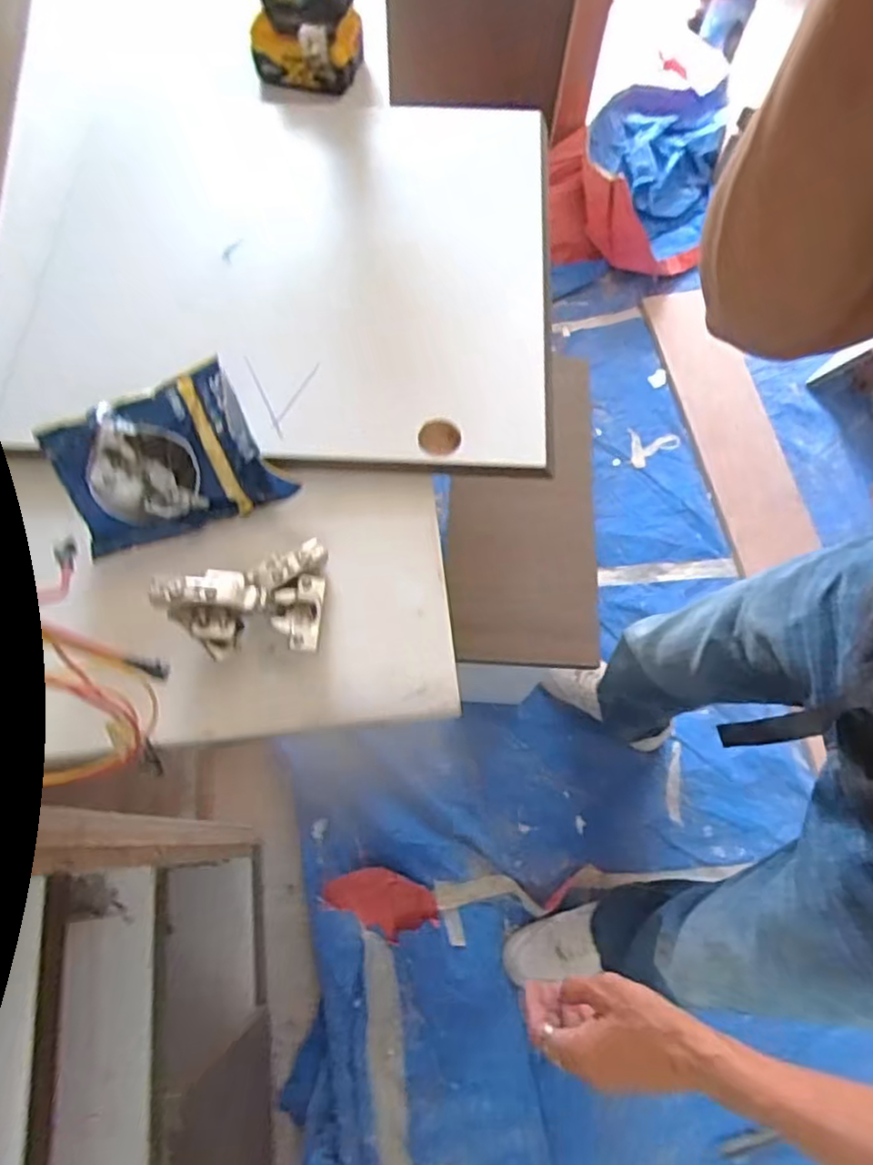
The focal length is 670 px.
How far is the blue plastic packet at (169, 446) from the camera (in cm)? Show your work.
Endpoints: (37, 434), (298, 490)
Real size ≈ 20.5 cm
Apparent size = √((298 - 37)² + (490 - 434)²) = 267 px
Distance = focal length · real size / apparent size = 670 · 20.5 / 267 = 51.4 cm
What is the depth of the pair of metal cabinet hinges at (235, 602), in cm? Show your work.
Endpoints: (152, 604), (328, 555)
Real size ≈ 13.4 cm
Apparent size = √((328 - 152)² + (604 - 555)²) = 183 px
Distance = focal length · real size / apparent size = 670 · 13.4 / 183 = 49.1 cm
